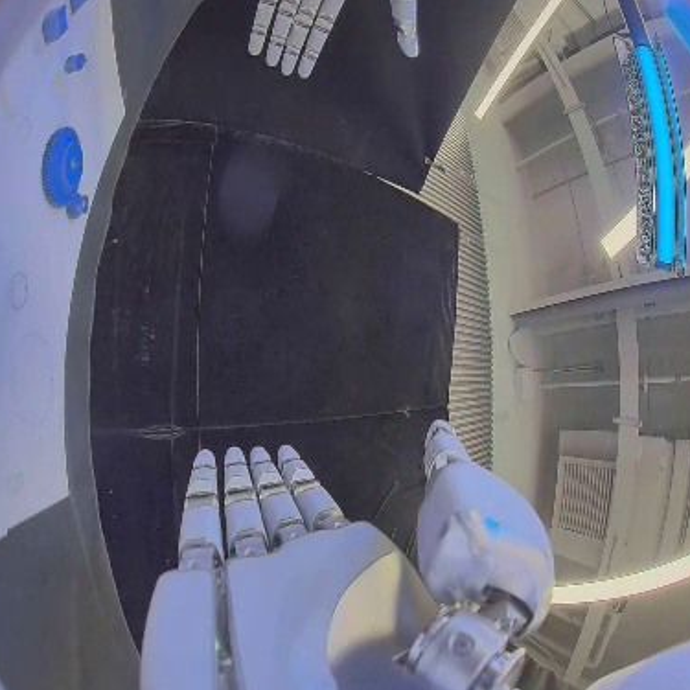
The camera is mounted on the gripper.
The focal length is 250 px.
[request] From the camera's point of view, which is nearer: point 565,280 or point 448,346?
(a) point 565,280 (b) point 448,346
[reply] b
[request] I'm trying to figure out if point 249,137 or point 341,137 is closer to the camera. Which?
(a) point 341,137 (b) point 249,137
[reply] b
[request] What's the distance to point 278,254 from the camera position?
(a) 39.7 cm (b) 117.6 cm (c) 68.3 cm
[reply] c
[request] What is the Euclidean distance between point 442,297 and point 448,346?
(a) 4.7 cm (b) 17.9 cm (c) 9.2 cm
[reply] b
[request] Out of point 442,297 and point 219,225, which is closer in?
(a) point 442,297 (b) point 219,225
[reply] b
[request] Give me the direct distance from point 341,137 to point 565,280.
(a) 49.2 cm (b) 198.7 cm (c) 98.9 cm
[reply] b
